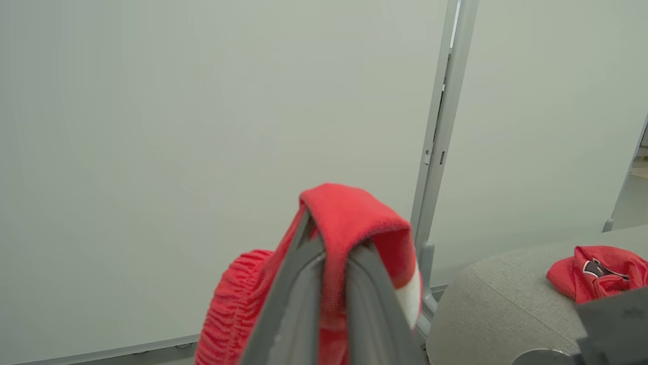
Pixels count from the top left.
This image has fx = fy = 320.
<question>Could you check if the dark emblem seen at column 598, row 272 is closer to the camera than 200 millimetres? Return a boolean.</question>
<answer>false</answer>
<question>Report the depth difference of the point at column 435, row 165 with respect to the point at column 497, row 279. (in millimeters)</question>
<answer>260 millimetres</answer>
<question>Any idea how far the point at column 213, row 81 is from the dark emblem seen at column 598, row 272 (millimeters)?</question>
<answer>692 millimetres</answer>
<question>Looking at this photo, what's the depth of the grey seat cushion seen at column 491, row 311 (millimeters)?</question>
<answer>530 millimetres</answer>
